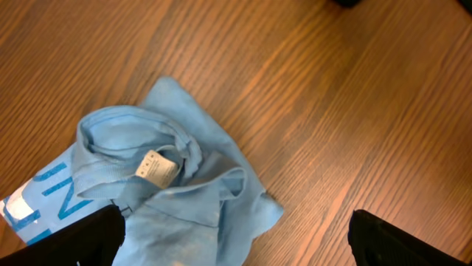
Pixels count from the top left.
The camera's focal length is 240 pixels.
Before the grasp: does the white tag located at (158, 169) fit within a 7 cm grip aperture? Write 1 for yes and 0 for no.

1

